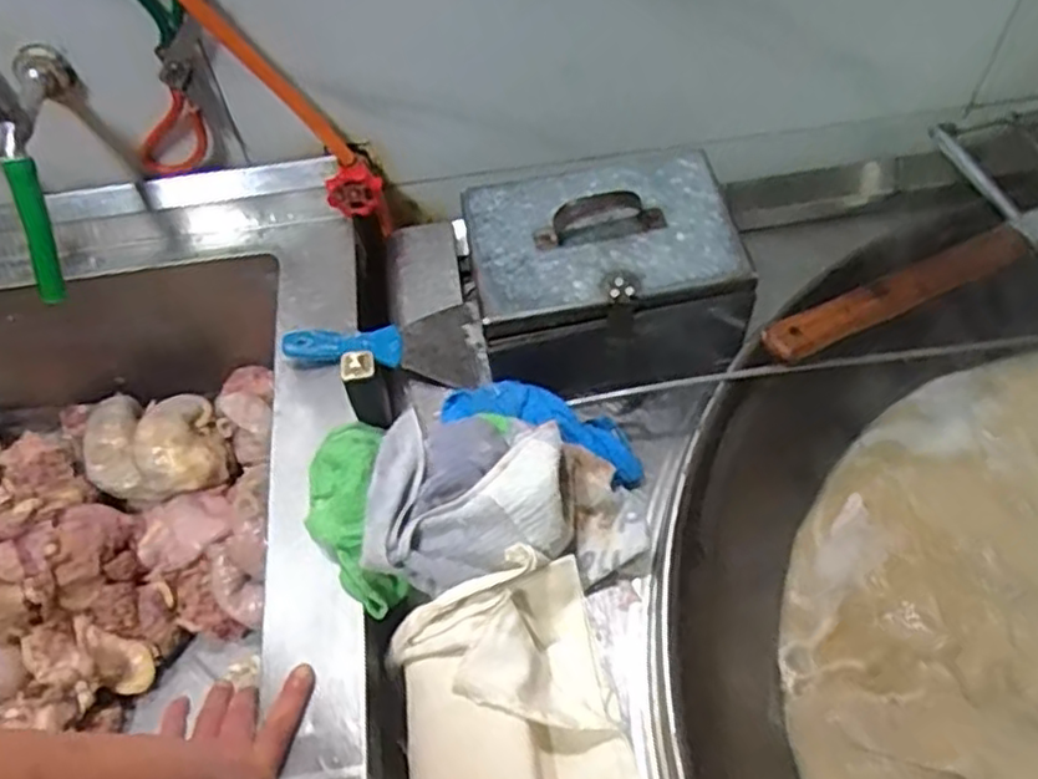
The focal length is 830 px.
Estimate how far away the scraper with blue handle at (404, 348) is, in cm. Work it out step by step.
Edges: (289, 360), (481, 329)
True size ~ 18.8 cm
Size in the image = sqrt((481 - 289)**2 + (360 - 329)**2) = 194 px
Distance from the camera = focal length * true size / size in the image = 830 * 18.8 / 194 = 80.4 cm
